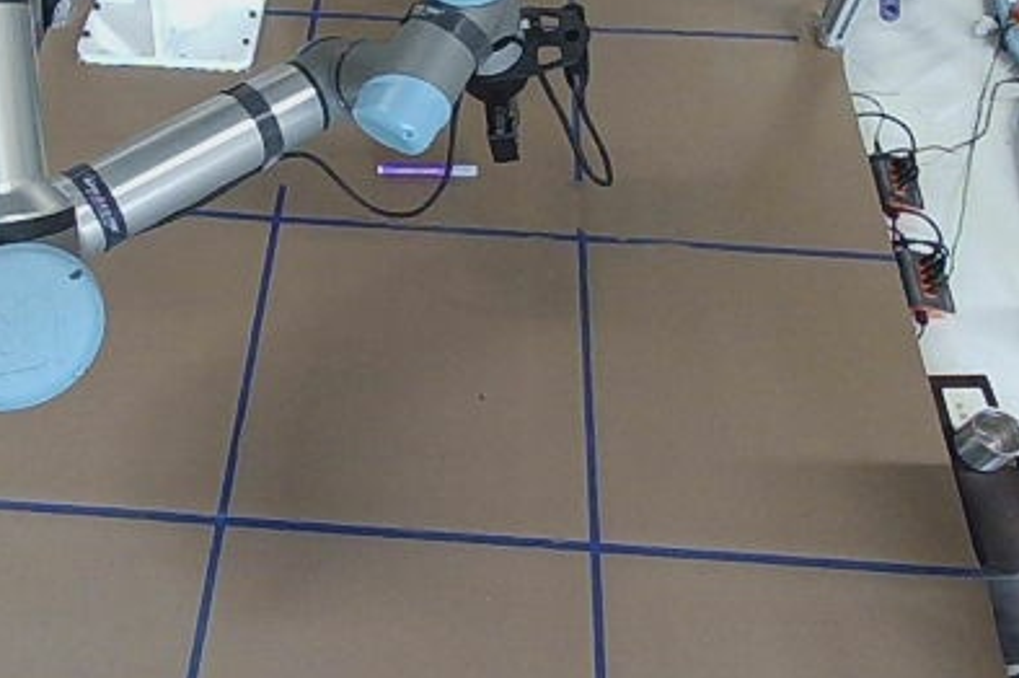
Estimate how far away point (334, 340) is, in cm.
115.1
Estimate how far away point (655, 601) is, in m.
0.98
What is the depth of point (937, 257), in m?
1.29
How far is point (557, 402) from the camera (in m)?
1.10
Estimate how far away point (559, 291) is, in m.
1.19
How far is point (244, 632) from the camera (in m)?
0.96
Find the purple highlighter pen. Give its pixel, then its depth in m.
(409, 172), 1.292 m
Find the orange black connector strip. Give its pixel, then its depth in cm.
(927, 270), 128.1 cm
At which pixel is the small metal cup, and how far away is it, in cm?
(989, 441), 108.6 cm
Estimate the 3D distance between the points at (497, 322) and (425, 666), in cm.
40.5
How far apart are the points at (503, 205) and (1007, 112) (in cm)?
86.1
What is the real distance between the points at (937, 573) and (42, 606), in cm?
92.1
